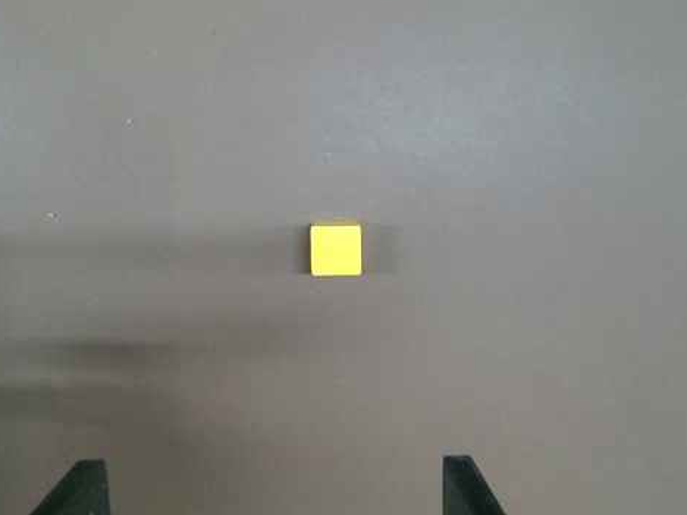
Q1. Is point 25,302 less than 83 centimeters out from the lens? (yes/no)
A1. yes

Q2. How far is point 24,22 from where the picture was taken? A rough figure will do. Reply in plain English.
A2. In this image, the depth of point 24,22 is roughly 57 centimeters.

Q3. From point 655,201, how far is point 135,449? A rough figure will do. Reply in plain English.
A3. Point 655,201 and point 135,449 are 63 centimeters apart.

